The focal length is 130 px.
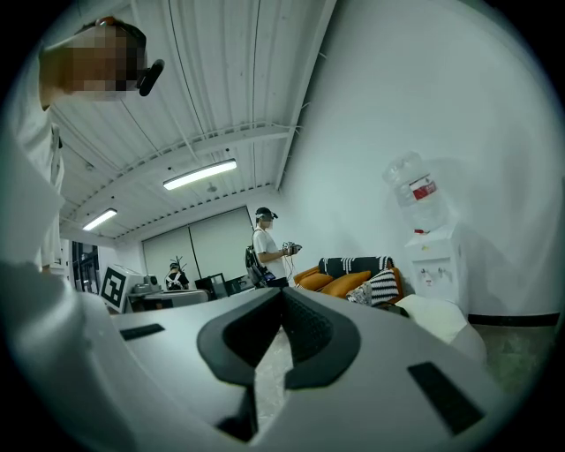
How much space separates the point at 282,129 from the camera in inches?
73.29

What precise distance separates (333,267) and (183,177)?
106.01 inches

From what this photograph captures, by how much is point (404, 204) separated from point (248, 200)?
135.22 inches

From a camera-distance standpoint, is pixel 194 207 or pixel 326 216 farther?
pixel 194 207

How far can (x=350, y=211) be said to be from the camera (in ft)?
4.942

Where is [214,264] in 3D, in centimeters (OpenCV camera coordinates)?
(-181.8, 107.1, 316.4)

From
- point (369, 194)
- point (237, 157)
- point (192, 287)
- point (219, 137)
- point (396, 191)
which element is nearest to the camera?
point (396, 191)

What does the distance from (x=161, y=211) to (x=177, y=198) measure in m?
0.748

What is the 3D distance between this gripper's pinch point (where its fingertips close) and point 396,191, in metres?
0.940

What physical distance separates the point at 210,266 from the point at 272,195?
2.548m

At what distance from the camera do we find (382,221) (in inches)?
43.31

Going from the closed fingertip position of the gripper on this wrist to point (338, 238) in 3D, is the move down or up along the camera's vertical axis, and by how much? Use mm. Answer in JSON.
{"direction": "down", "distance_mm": 174}

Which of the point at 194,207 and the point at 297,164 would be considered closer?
the point at 297,164

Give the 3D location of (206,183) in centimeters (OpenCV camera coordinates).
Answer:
(-168.6, -87.5, 259.0)

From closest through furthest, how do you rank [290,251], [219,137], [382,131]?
[382,131], [290,251], [219,137]

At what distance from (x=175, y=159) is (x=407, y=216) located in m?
2.608

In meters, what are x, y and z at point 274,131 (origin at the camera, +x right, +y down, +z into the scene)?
(-0.137, -1.422, 1.830)

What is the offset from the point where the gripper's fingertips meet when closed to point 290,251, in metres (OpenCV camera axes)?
(0.085, 0.253, 1.341)

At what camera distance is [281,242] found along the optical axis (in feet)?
11.187

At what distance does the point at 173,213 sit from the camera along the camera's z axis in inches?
120.98

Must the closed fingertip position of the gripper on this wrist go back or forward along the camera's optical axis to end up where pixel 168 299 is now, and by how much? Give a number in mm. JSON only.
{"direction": "forward", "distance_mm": 40}

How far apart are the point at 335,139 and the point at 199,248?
3796 millimetres

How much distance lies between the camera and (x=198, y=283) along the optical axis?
8.220 ft

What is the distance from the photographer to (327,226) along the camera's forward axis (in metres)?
2.082

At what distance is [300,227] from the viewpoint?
3150 mm

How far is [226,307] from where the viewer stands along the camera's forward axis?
0.233 feet

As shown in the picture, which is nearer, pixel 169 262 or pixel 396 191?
pixel 396 191
